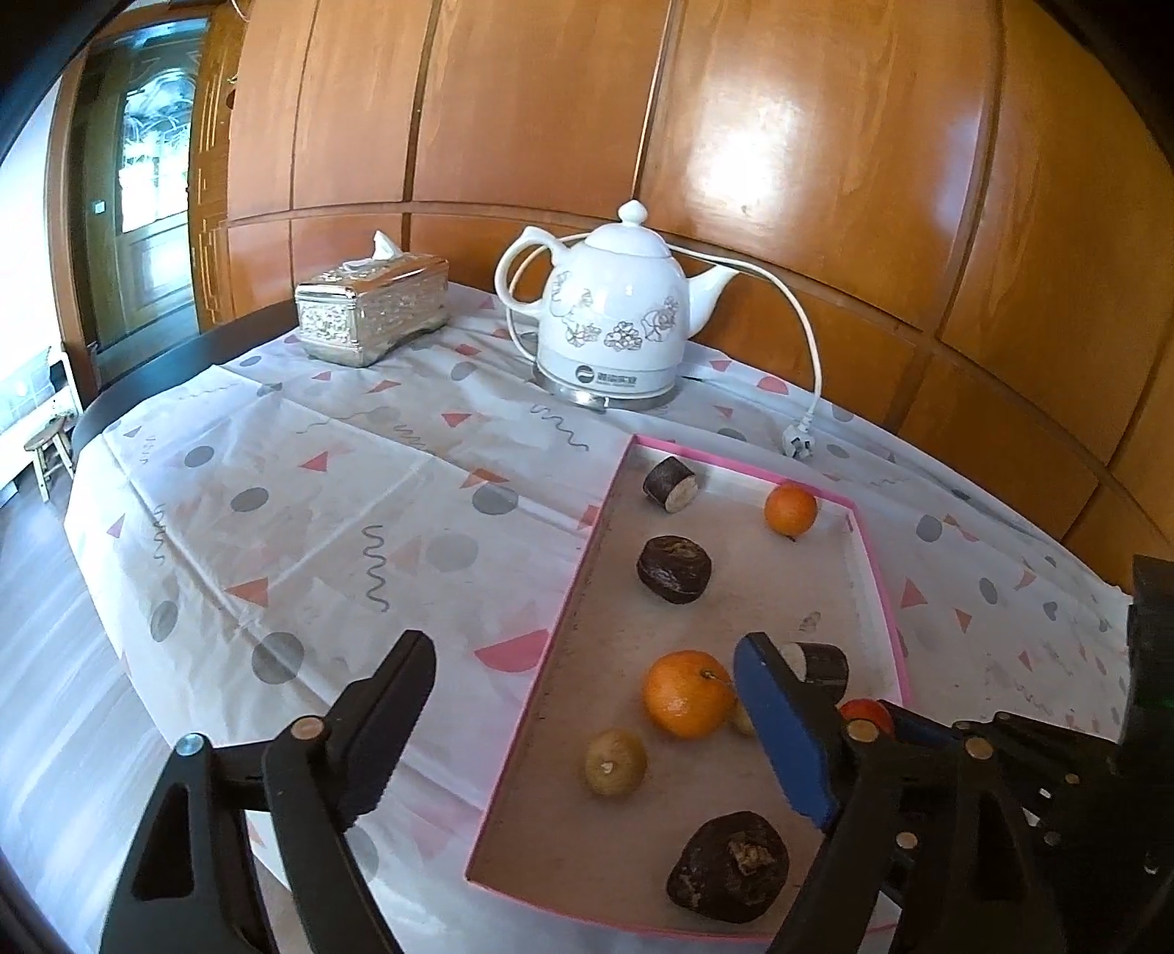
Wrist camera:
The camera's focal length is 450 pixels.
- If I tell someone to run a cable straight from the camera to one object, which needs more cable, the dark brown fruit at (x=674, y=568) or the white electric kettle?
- The white electric kettle.
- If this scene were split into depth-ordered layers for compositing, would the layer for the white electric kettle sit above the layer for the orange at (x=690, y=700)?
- No.
